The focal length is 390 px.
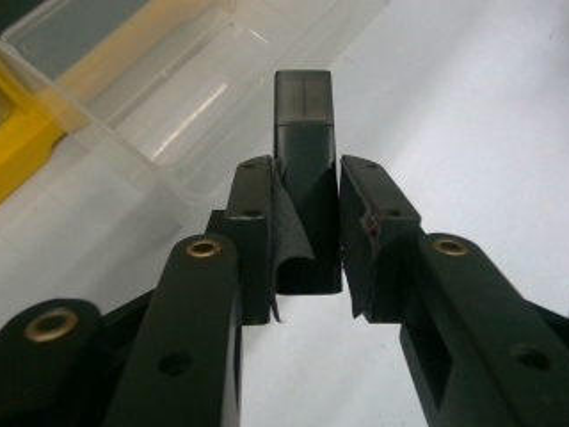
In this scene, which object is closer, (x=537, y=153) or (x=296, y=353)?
(x=296, y=353)

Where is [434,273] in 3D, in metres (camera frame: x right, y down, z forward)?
(0.027, 0.011, 0.070)

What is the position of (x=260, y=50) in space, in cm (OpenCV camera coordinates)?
(-1.5, -10.2, 24.1)

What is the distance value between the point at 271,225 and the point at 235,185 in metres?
0.015

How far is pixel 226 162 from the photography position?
21.8cm

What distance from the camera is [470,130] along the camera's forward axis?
246 millimetres

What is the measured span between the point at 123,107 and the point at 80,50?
0.035m

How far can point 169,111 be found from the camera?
222 mm

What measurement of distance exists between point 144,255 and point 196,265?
0.455 ft

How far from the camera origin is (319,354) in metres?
0.195

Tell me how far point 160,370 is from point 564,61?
13.21 inches

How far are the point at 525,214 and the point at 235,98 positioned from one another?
19.0cm

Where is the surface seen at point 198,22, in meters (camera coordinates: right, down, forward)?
(-0.054, -0.120, 0.241)

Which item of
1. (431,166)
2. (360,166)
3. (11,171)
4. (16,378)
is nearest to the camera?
(16,378)

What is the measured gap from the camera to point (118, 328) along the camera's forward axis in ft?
0.220

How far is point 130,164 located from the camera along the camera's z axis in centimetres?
20.8

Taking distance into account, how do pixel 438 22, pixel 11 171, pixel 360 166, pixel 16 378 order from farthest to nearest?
1. pixel 438 22
2. pixel 11 171
3. pixel 360 166
4. pixel 16 378

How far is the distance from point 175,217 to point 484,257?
0.537ft

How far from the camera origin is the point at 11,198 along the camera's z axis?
19.7cm

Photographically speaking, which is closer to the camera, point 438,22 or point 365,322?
point 365,322

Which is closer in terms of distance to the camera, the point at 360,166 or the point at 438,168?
the point at 360,166

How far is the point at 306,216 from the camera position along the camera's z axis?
0.363 ft

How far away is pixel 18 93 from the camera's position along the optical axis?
0.562 ft
